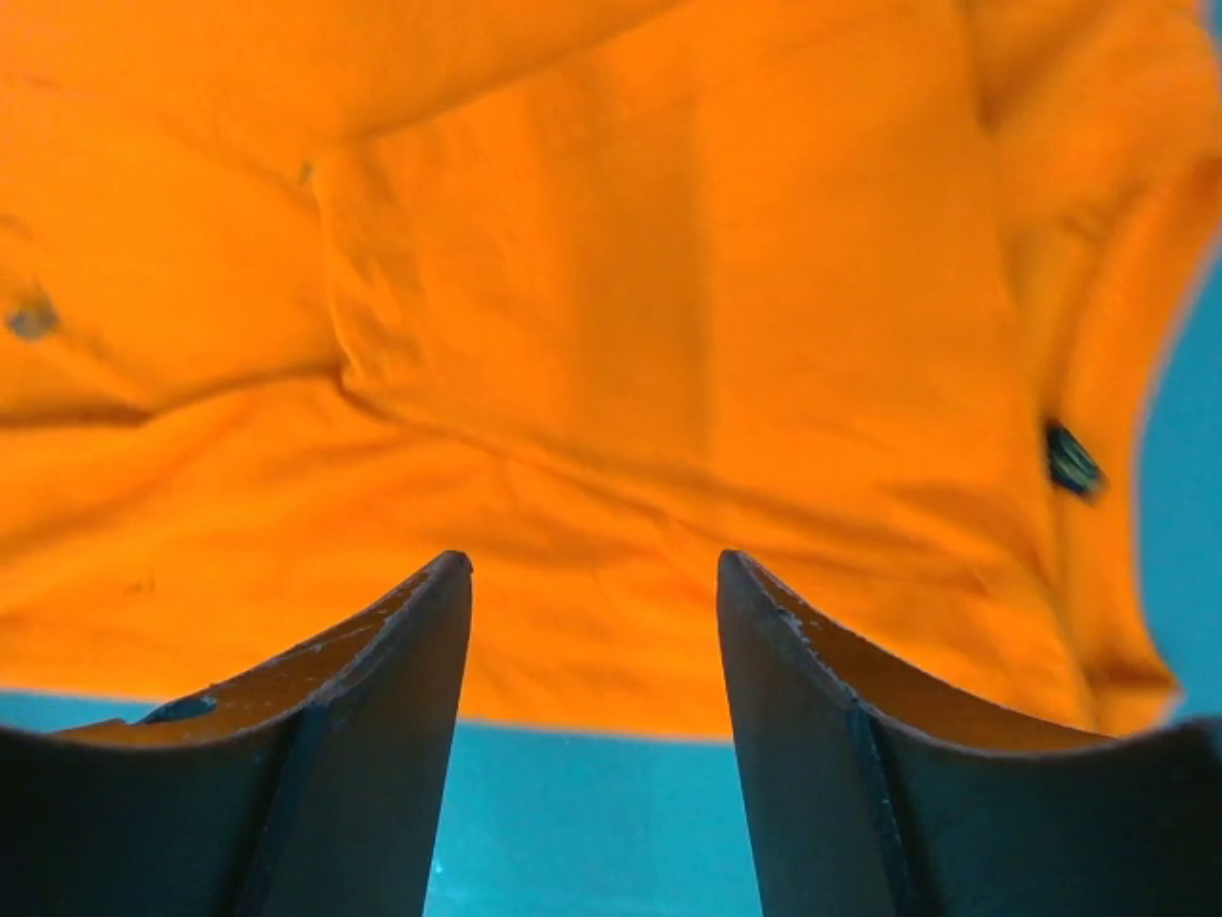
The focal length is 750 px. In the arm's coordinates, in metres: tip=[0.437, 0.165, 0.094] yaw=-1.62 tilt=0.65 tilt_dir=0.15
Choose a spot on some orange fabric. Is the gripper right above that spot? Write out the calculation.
Orange fabric: pixel (587, 297)
Where the gripper would land: (631, 477)
Offset right in the image ≈ -0.012 m
Offset up in the image ≈ 0.050 m
Image right, in the arm's axes = (cos(yaw), sin(yaw)) = (cos(-1.62), sin(-1.62)) = (-0.049, -0.999)
Image up, in the arm's axes = (-sin(yaw), cos(yaw)) = (0.999, -0.049)
Move = offset right × image right + offset up × image up = -0.012 × (-0.049, -0.999) + 0.050 × (0.999, -0.049) = (0.051, 0.010) m
Goal = tip + move = (0.437, 0.165) + (0.051, 0.010) = (0.488, 0.175) m
Length of the move = √(0.051² + 0.010²) = 0.052 m
Lined up (within 0.02 m)? 0.052 ≥ 0.02, so no
